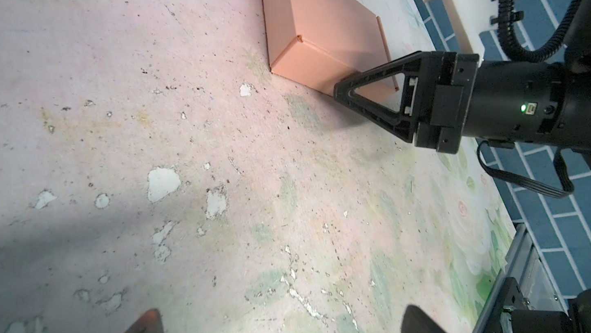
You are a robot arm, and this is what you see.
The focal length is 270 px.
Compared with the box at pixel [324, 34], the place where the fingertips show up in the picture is lower.
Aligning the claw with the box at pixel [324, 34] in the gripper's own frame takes 4.3 cm right and 7.1 cm up.
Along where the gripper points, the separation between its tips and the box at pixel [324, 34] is 20.7 cm.
